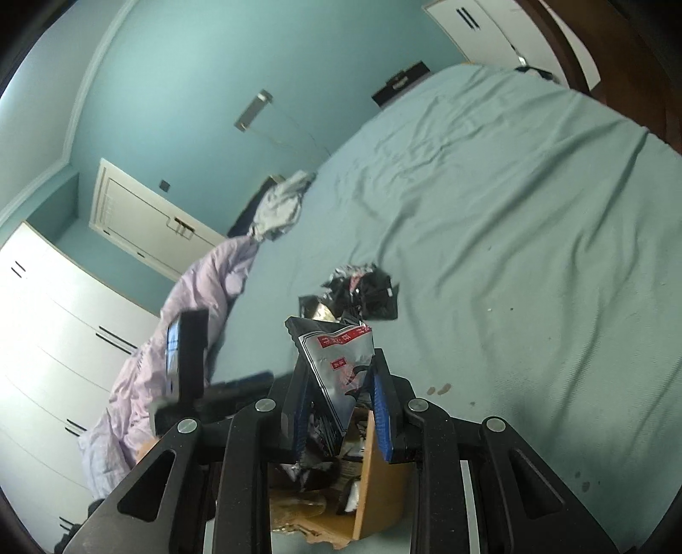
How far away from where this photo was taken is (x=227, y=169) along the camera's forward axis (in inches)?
67.20

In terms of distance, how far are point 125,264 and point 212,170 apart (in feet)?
5.184

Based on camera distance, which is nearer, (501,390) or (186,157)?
(501,390)

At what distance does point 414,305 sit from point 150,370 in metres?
0.745

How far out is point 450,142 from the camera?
0.405m

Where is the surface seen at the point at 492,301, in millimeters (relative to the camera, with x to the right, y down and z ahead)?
(157, 12, 240)

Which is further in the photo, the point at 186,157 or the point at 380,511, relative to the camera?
the point at 186,157

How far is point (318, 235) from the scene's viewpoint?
0.628 meters

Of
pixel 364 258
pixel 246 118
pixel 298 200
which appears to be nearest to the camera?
pixel 364 258

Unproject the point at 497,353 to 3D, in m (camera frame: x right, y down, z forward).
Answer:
(0.149, 0.061, 0.213)

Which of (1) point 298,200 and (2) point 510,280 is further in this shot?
(1) point 298,200

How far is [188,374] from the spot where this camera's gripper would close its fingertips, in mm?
140

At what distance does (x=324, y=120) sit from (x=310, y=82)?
0.295 metres

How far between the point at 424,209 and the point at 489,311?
0.207m

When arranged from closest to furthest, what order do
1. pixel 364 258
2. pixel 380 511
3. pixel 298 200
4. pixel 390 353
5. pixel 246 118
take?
pixel 380 511 < pixel 390 353 < pixel 364 258 < pixel 298 200 < pixel 246 118

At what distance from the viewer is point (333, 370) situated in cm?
10.5

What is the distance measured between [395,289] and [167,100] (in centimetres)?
209.2

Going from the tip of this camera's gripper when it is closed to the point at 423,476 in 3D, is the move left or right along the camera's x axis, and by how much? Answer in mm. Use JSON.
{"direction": "right", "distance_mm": 18}

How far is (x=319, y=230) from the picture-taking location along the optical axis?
0.639 meters

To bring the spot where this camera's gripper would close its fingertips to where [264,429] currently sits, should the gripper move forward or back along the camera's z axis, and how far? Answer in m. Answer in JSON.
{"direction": "back", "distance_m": 0.061}

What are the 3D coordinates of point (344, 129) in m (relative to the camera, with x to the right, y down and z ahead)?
(0.024, -1.074, 1.533)

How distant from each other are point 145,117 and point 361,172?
195.2cm

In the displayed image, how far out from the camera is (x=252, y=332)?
0.644 meters

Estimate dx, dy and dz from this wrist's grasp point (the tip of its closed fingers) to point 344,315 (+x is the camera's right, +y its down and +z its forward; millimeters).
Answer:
(5, 1, 256)

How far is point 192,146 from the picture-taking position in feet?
5.024

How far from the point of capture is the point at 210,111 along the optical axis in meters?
1.356

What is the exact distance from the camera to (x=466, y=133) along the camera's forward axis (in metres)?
0.385
